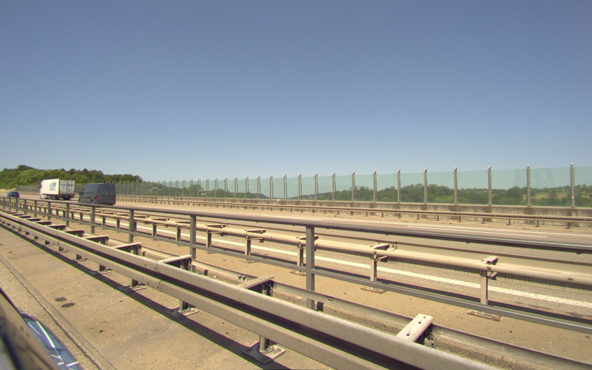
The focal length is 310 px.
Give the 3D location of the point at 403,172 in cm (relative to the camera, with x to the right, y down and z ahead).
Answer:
(871, -85, 2388)

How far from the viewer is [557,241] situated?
11358 mm

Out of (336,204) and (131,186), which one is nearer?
(336,204)

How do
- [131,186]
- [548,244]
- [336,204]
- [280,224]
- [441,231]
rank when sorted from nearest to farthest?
1. [548,244]
2. [441,231]
3. [280,224]
4. [336,204]
5. [131,186]

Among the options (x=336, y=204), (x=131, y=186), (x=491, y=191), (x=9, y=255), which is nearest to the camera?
(x=9, y=255)

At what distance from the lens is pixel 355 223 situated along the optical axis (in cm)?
1904

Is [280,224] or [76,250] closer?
[76,250]

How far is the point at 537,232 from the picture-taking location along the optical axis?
1530 centimetres

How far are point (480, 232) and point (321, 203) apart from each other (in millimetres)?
14956

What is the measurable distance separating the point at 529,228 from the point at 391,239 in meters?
11.2

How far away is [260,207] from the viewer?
1254 inches

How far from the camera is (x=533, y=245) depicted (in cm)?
1010

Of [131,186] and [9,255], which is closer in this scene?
[9,255]

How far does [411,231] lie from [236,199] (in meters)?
25.5

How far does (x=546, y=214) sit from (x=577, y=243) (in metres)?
8.32

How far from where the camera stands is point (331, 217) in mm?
24452

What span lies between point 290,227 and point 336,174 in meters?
13.6

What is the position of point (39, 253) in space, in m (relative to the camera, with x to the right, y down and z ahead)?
(-5.63, 1.50, 6.86)

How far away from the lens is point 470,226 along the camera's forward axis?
17.7m

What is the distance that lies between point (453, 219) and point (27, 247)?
873 inches

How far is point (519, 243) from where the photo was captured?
421 inches

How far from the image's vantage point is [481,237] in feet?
39.3

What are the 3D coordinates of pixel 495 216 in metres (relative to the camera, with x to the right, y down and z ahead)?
(12.23, 1.92, 18.44)
